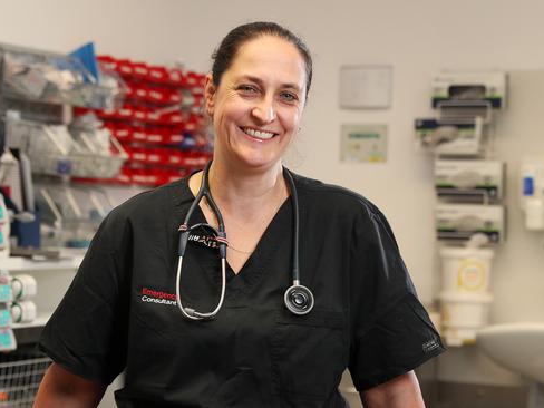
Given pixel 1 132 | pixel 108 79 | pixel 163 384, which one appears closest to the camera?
pixel 163 384

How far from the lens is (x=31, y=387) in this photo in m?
3.74

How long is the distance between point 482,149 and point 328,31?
116 centimetres

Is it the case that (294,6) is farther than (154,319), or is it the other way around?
(294,6)

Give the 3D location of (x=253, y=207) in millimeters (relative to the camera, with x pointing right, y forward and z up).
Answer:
(-32, 1725, -7)

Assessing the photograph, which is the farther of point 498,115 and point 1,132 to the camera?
point 498,115

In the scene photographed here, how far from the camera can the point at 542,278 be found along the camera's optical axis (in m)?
5.28

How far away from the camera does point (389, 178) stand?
5.59m

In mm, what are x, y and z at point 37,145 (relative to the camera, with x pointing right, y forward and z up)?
(-1106, 4667, 276)

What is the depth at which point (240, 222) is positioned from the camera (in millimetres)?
1723

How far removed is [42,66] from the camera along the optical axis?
15.3ft

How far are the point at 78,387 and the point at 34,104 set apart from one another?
11.0 feet

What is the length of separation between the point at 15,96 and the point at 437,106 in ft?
7.13

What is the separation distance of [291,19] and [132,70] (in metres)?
1.10

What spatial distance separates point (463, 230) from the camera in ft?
17.1

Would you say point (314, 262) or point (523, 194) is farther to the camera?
point (523, 194)

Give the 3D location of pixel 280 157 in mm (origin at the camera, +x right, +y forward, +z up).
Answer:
(14, 1672, 78)

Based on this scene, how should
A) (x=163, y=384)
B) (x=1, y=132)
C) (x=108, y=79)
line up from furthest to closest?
(x=108, y=79)
(x=1, y=132)
(x=163, y=384)

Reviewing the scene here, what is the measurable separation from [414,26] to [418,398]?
408 centimetres

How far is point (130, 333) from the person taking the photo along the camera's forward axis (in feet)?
5.31

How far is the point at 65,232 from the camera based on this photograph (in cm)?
467

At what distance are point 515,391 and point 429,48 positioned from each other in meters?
1.92

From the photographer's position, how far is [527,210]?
5.07 m
